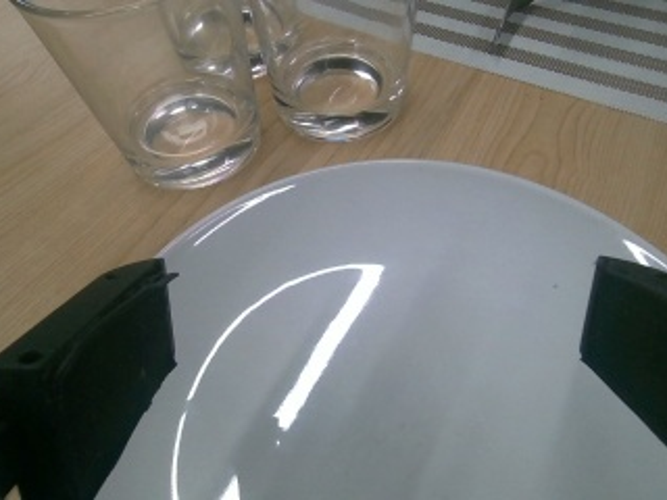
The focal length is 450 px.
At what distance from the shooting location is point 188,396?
14.0 cm

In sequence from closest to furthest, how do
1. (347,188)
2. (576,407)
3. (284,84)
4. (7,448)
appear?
1. (7,448)
2. (576,407)
3. (347,188)
4. (284,84)

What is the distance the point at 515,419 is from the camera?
13.5 centimetres

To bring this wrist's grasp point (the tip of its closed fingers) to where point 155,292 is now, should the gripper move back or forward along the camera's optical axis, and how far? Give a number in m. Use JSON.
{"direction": "back", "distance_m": 0.032}

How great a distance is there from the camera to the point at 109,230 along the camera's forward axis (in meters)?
0.191

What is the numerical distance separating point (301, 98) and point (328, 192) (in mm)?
55

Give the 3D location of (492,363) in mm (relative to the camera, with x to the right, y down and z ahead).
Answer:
(50, 36, 143)

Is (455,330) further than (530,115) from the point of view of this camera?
No

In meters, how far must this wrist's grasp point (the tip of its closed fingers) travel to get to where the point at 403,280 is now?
0.049

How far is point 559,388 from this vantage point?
0.452ft

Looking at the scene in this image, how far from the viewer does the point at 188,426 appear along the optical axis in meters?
0.136

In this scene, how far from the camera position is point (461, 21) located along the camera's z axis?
259 millimetres

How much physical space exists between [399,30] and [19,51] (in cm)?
23.4

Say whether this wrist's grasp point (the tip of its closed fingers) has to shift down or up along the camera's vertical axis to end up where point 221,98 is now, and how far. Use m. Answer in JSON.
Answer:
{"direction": "up", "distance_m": 0.066}

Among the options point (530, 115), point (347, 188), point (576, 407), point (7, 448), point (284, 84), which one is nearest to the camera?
point (7, 448)

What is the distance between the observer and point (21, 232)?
193 millimetres

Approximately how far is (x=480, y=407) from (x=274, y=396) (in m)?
0.063

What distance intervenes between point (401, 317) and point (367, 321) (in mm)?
11

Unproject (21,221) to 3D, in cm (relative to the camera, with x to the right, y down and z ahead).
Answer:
(-13.7, -1.2, 19.6)

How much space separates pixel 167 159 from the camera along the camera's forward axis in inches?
7.31

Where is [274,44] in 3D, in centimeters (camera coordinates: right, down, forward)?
(-2.3, -8.0, 17.6)

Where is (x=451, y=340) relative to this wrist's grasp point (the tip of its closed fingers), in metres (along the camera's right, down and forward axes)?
(0.030, 0.022, 0.034)

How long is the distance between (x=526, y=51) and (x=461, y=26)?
4.0cm

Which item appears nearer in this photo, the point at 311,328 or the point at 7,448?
the point at 7,448

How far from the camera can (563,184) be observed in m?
0.192

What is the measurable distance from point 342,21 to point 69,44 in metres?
0.090

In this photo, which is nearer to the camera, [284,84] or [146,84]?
[146,84]
